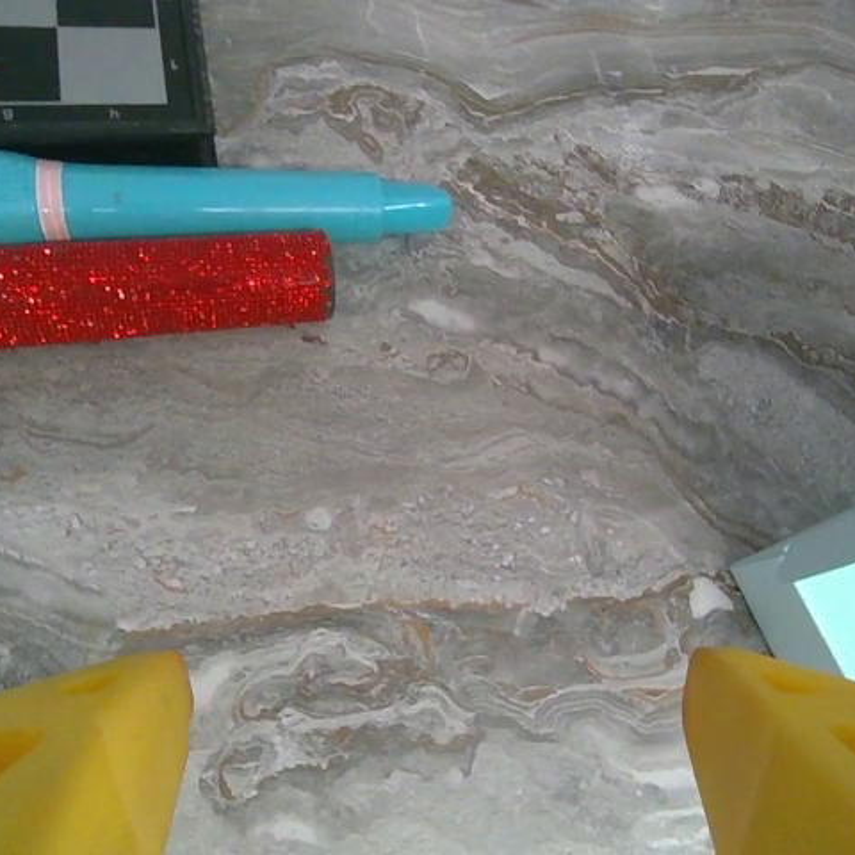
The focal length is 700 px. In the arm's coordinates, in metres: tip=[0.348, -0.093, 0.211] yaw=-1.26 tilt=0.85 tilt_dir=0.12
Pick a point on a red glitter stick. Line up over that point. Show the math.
Red glitter stick: pixel (88, 294)
Going straight down, the gripper lands at: (327, 702)
Gap right in the picture: about -0.102 m
Gap up in the picture: about 0.144 m
Picture right, in the arm's axes = (cos(yaw), sin(yaw)) = (cos(-1.26), sin(-1.26)) = (0.306, -0.952)
Picture up, in the arm's axes = (-sin(yaw), cos(yaw)) = (0.952, 0.306)
Move = gap right * picture right + gap up * picture up = -0.102 * (0.306, -0.952) + 0.144 * (0.952, 0.306) = (0.106, 0.141) m
Goal = tip + move = (0.348, -0.093) + (0.106, 0.141) = (0.454, 0.048) m
Distance to move = sqrt(0.106^2 + 0.141^2) = 0.176 m
Already lined up (within 0.02 m)? 0.176 >= 0.02, so no
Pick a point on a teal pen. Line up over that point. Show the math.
Teal pen: pixel (152, 195)
Going straight down, the gripper lands at: (327, 702)
Gap right in the picture: about -0.085 m
Gap up in the picture: about 0.192 m
Picture right, in the arm's axes = (cos(yaw), sin(yaw)) = (cos(-1.26), sin(-1.26)) = (0.306, -0.952)
Picture up, in the arm's axes = (-sin(yaw), cos(yaw)) = (0.952, 0.306)
Move = gap right * picture right + gap up * picture up = -0.085 * (0.306, -0.952) + 0.192 * (0.952, 0.306) = (0.157, 0.140) m
Goal = tip + move = (0.348, -0.093) + (0.157, 0.140) = (0.505, 0.047) m
Distance to move = sqrt(0.157^2 + 0.140^2) = 0.210 m
Already lined up (within 0.02 m)? 0.210 >= 0.02, so no
